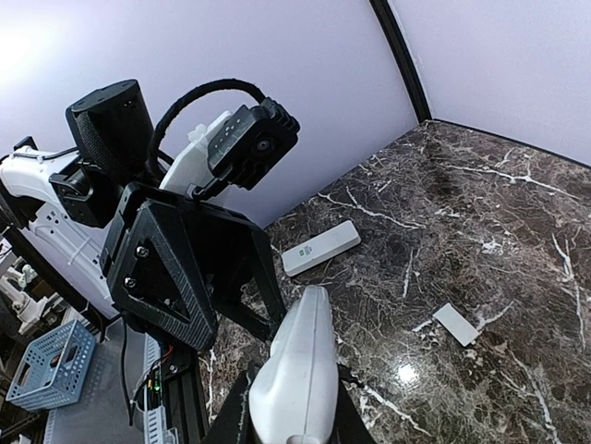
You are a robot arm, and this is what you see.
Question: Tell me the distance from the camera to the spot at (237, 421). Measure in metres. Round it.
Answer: 0.06

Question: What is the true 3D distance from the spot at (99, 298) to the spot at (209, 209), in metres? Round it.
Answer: 0.68

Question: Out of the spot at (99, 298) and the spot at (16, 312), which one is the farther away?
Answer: spot at (16, 312)

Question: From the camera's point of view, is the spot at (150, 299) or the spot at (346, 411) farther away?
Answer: spot at (150, 299)

